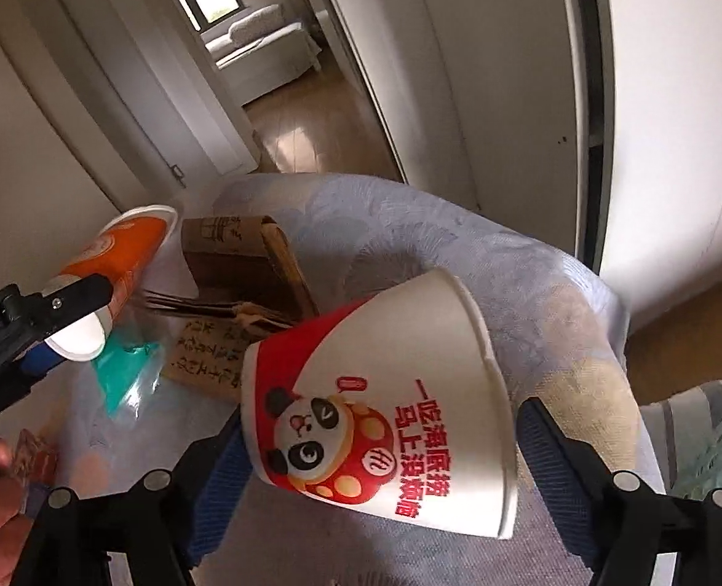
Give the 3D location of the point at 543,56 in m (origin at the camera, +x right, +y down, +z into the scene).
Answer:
(0.214, -0.294, 0.356)

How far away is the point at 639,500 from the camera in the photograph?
2.17 inches

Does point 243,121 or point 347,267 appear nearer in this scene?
point 347,267

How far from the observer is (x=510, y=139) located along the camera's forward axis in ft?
2.007

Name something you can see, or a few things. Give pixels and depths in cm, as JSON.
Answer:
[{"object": "white cup", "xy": [388, 407], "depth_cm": 9.6}, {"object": "pale patterned cloth", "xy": [431, 241], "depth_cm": 16.7}]

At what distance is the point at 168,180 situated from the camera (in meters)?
2.025

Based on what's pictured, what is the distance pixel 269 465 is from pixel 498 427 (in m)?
0.063

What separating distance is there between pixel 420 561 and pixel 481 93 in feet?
2.504

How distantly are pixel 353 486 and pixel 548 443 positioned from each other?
0.052 metres

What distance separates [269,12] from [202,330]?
4.538 metres

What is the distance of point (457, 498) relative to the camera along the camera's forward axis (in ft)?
0.282

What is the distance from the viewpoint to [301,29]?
282.4cm

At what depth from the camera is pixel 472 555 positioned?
9.0cm

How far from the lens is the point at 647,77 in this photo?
26.2cm

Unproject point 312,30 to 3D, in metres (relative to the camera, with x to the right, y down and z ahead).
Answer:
(-0.546, -2.619, 3.095)

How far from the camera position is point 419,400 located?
9.7 centimetres

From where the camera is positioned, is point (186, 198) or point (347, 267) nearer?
point (347, 267)

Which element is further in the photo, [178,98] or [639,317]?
[178,98]
